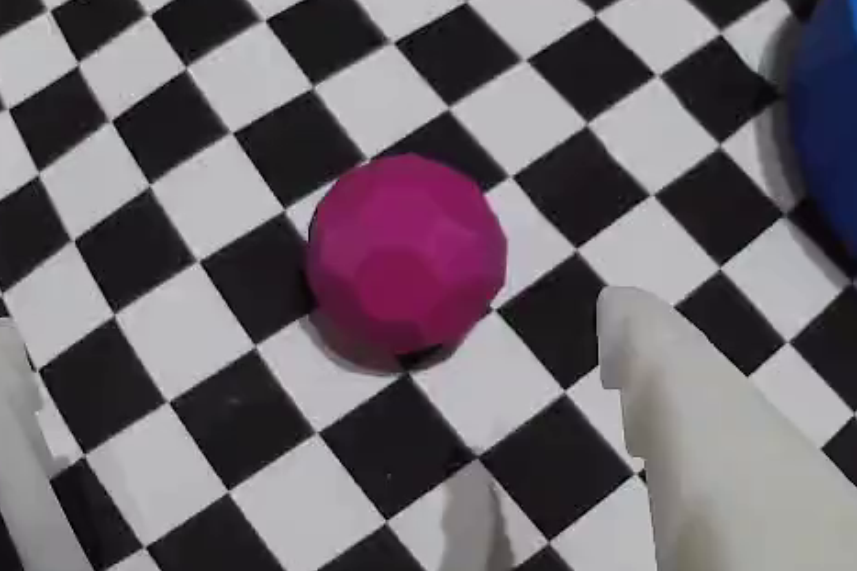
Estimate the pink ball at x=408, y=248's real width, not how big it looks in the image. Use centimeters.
3.2
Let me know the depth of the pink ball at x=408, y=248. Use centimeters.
15.7
